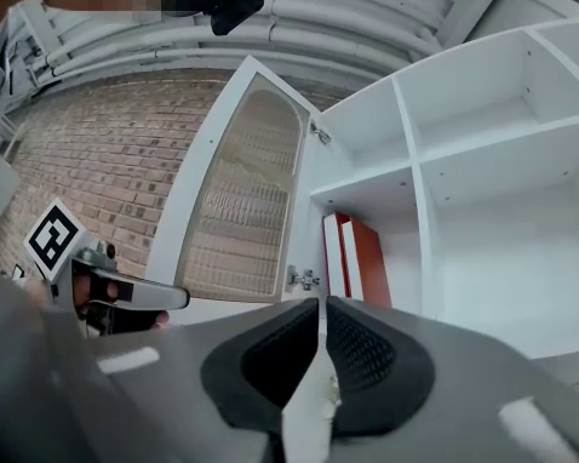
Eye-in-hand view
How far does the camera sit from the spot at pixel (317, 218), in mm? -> The depth is 495 mm.
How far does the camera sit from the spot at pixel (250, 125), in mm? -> The depth is 385 mm.
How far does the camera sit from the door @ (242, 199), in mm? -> The depth is 369 mm.
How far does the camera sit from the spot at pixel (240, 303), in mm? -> The depth is 342 mm.
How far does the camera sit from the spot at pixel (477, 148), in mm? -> The depth is 181 mm.
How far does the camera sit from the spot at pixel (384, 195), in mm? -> The depth is 398 mm.
